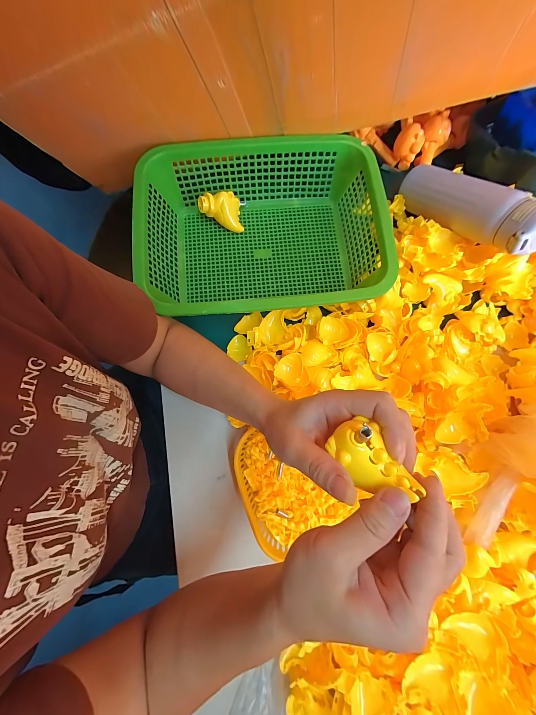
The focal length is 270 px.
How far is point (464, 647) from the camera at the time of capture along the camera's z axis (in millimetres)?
297

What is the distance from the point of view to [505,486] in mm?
324

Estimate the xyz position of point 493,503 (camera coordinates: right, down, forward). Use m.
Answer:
(0.281, 0.182, 0.332)

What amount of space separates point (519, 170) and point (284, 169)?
0.363 metres

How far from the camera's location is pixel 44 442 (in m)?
0.213

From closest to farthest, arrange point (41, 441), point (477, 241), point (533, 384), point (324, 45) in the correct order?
point (41, 441) < point (324, 45) < point (533, 384) < point (477, 241)

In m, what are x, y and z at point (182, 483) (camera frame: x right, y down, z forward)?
(-0.129, 0.190, 0.402)

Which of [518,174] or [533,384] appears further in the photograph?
[518,174]

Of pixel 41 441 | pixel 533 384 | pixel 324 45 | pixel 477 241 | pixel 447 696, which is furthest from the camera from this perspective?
pixel 477 241

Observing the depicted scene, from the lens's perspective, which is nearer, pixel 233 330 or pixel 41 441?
pixel 41 441

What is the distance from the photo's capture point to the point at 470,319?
0.392 meters

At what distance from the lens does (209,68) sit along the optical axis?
296 mm

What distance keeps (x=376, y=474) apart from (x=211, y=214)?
1.422 ft

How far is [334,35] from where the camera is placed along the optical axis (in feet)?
0.978

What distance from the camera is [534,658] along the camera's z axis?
0.301 m

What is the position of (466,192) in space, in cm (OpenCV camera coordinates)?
(28.9, -24.0, 38.8)

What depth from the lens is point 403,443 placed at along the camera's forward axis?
17.4 centimetres

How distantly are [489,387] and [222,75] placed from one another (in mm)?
510

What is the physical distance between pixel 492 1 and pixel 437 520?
1.548 ft

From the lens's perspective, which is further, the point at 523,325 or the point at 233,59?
the point at 523,325

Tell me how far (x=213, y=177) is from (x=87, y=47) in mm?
188

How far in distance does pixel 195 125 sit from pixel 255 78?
0.103 m

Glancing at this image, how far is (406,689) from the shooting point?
0.287 m
